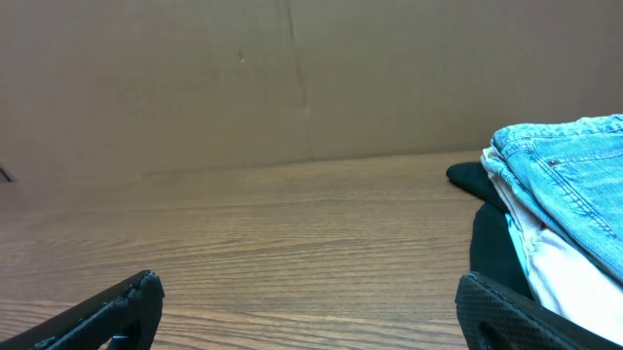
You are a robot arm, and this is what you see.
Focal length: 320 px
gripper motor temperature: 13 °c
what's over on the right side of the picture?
it's a pile of clothes or fabric, with blue denim on top.
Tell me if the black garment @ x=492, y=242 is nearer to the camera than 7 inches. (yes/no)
no
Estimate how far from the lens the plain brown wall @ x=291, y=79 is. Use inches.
about 22.8 inches
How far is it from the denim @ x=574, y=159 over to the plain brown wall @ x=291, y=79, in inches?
about 17.0 inches
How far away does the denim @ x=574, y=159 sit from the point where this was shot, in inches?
about 13.9 inches
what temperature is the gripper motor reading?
13 °c
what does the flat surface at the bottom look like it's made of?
wood, or something wood-grained
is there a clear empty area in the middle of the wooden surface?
yes, the middle of the wooden surface is empty.
